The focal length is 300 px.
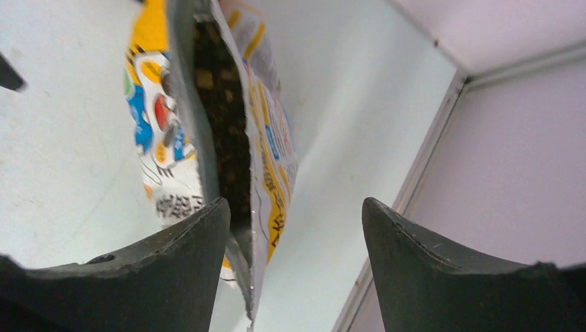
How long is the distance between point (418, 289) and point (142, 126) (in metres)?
0.300

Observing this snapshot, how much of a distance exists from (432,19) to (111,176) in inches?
24.71

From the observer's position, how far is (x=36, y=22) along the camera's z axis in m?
0.376

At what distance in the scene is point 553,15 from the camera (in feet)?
1.537

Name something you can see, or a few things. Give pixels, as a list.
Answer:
- pet food (221, 117)

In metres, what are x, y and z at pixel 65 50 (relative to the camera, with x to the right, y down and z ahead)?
(-0.302, -0.152, 0.387)

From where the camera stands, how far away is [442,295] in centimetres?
6.6

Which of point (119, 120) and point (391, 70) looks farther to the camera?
point (391, 70)

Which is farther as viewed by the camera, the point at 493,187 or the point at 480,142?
the point at 480,142

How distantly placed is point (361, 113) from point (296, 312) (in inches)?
14.50

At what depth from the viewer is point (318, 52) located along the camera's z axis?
0.515 meters

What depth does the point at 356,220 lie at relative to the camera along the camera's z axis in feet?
1.780

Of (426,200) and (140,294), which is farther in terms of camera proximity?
(426,200)

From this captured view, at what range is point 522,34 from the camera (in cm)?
51.9

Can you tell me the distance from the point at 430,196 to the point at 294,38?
0.408 metres

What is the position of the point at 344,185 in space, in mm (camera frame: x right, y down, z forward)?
(87, 34, 533)

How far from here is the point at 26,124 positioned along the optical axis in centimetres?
37.3

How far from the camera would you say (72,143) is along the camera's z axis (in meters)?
0.390
